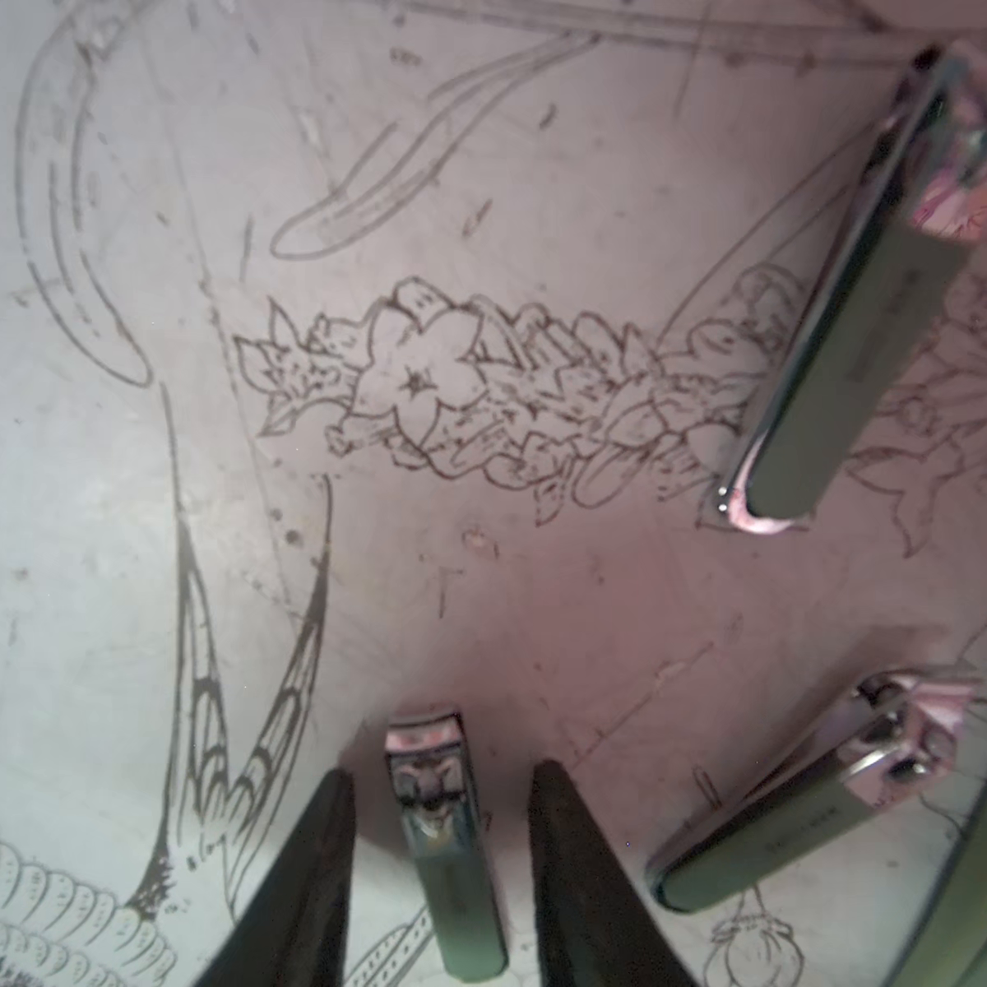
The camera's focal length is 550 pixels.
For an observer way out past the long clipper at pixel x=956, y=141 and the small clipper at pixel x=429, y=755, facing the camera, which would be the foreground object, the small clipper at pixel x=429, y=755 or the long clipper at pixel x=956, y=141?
the small clipper
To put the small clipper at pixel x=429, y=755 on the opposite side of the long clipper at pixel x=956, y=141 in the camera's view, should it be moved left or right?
right
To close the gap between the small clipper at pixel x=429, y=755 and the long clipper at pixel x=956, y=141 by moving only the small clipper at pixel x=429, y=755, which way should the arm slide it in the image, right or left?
right
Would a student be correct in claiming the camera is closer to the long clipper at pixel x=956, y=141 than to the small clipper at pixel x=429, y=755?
yes
